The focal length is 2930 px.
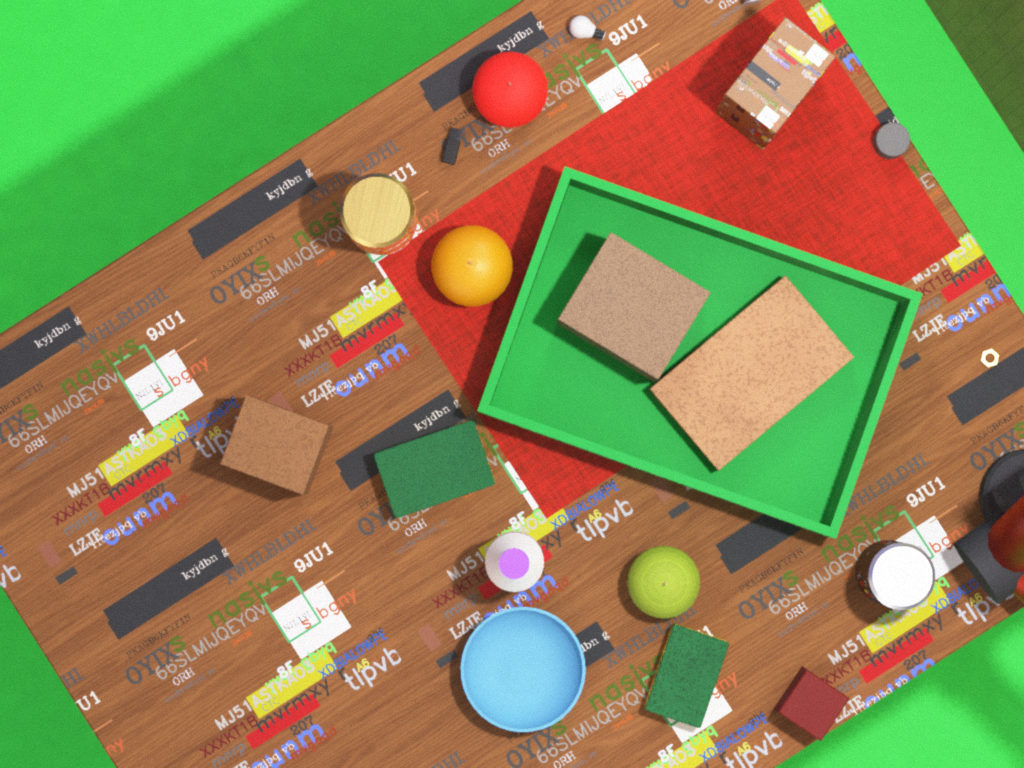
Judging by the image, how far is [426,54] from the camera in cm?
370.5

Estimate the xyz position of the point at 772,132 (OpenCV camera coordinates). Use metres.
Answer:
(0.255, -0.246, 2.866)

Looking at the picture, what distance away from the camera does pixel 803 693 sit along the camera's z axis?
294.3 cm

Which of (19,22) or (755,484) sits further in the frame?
(19,22)

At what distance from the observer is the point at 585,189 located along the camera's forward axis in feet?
9.816

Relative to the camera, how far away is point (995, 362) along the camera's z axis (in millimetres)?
2996

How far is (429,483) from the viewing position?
2.970 metres

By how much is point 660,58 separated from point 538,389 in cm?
36.3

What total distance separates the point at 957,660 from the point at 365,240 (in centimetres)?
116.0

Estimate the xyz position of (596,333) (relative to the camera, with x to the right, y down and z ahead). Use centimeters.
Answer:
(8.4, -5.0, 291.6)

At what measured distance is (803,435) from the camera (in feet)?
9.839

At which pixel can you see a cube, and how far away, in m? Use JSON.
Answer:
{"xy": [811, 703], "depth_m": 2.942}

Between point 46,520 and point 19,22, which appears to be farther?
point 19,22

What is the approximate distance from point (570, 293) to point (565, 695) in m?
0.410

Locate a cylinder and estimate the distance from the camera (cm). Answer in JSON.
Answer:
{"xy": [891, 140], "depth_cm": 298.0}

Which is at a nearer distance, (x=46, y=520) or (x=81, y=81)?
(x=46, y=520)

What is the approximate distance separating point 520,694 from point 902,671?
391 millimetres

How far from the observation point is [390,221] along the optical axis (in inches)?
114.14

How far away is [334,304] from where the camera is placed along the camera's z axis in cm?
300.8
